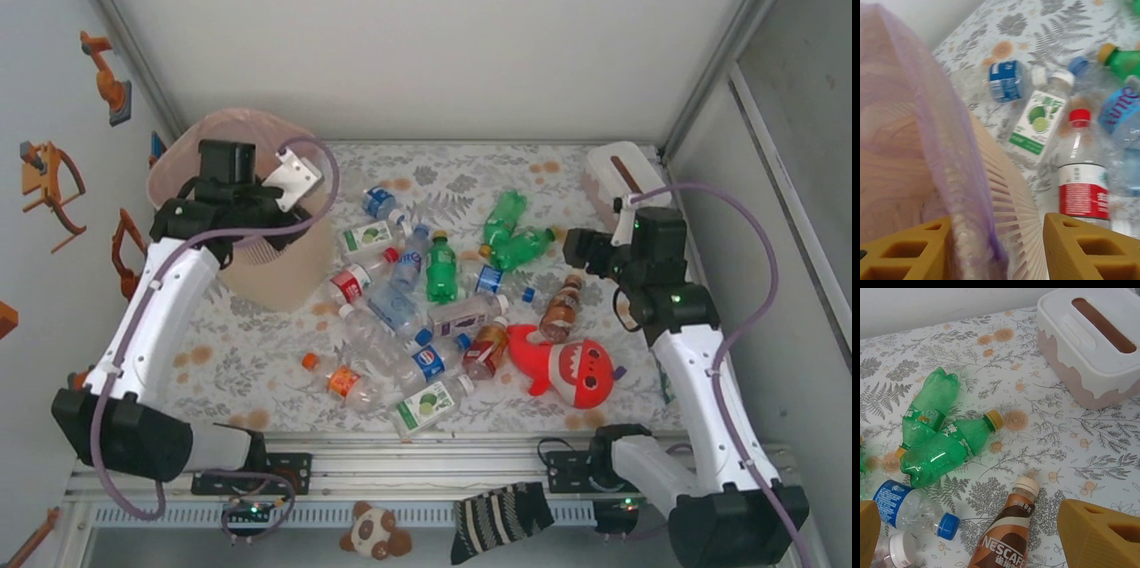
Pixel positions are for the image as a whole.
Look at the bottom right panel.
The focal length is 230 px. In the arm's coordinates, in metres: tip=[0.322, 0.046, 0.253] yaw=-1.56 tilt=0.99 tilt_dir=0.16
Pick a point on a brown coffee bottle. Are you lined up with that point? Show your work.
Brown coffee bottle: at (1004, 539)
Spot straight below the gripper: (1006, 539)
Error right in the picture ≈ -0.001 m
Error up in the picture ≈ 0.000 m
Picture right, in the arm's axes = (cos(yaw), sin(yaw)) = (cos(-1.56), sin(-1.56)) = (0.011, -1.000)
Picture up, in the arm's axes = (-sin(yaw), cos(yaw)) = (1.000, 0.011)
Move = error right · picture right + error up · picture up = -0.001 · (0.011, -1.000) + 0.000 · (1.000, 0.011) = (0.000, 0.001) m
Goal = tip + move = (0.322, 0.046) + (0.000, 0.001) = (0.322, 0.047) m
Length of the move = √(0.000² + 0.001²) = 0.001 m
Lined up (within 0.02 m)? 0.001 < 0.02, so yes
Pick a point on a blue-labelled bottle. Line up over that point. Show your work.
Blue-labelled bottle: at (905, 506)
Spot straight below the gripper: (1006, 539)
Error right in the picture ≈ -0.123 m
Error up in the picture ≈ 0.039 m
Picture right, in the arm's axes = (cos(yaw), sin(yaw)) = (cos(-1.56), sin(-1.56)) = (0.011, -1.000)
Picture up, in the arm's axes = (-sin(yaw), cos(yaw)) = (1.000, 0.011)
Move = error right · picture right + error up · picture up = -0.123 · (0.011, -1.000) + 0.039 · (1.000, 0.011) = (0.038, 0.123) m
Goal = tip + move = (0.322, 0.046) + (0.038, 0.123) = (0.360, 0.169) m
Length of the move = √(0.038² + 0.123²) = 0.129 m
Lined up before moving (within 0.02 m)? 0.129 ≥ 0.02, so no
